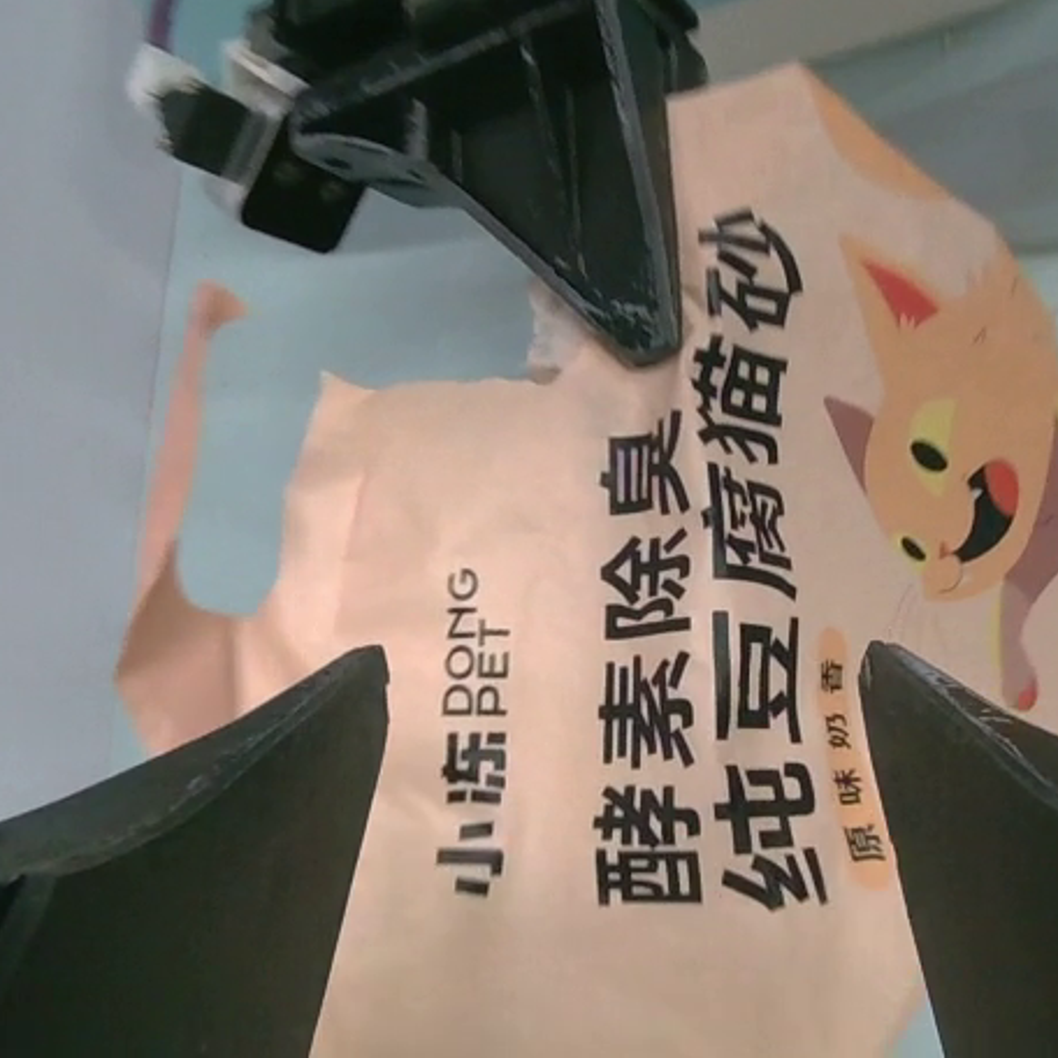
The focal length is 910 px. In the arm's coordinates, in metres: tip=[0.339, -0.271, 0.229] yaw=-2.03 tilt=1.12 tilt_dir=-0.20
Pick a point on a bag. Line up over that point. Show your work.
Bag: pixel (620, 576)
Spot straight below the gripper: (704, 623)
Error right in the picture ≈ -0.018 m
Error up in the picture ≈ 0.010 m
Picture right, in the arm's axes = (cos(yaw), sin(yaw)) = (cos(-2.03), sin(-2.03)) = (-0.443, -0.896)
Picture up, in the arm's axes = (-sin(yaw), cos(yaw)) = (0.896, -0.443)
Move = error right * picture right + error up * picture up = -0.018 * (-0.443, -0.896) + 0.010 * (0.896, -0.443) = (0.017, 0.012) m
New position = tip + move = (0.339, -0.271) + (0.017, 0.012) = (0.356, -0.259) m
Distance to move = sqrt(0.017^2 + 0.012^2) = 0.021 m
Lined up before the move (within 0.02 m)? 0.021 >= 0.02, so no
